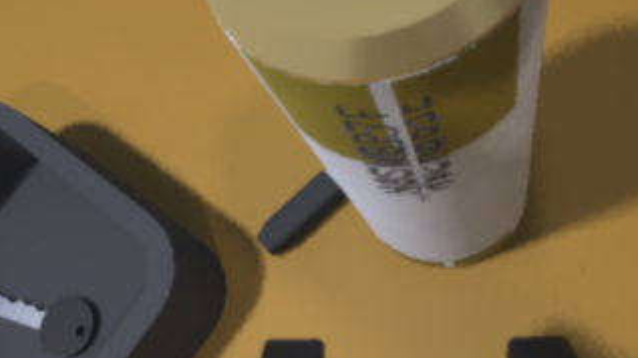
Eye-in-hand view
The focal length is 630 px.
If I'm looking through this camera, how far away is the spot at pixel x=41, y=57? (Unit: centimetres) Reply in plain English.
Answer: From where the picture was taken, the spot at pixel x=41, y=57 is about 28 centimetres away.
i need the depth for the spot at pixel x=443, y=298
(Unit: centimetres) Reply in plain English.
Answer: The estimated depth of the spot at pixel x=443, y=298 from the camera is 20 centimetres.
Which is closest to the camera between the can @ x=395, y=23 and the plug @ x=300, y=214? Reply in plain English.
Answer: Weighing the can @ x=395, y=23 against the plug @ x=300, y=214 for camera distance, the nearer is the can.
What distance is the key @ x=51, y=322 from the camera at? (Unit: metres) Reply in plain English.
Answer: The camera is separated from the key @ x=51, y=322 by 0.23 metres.
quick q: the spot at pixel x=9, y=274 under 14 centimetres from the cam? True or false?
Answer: false
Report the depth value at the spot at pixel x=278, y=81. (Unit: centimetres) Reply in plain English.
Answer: The spot at pixel x=278, y=81 sits 9 centimetres from the camera.
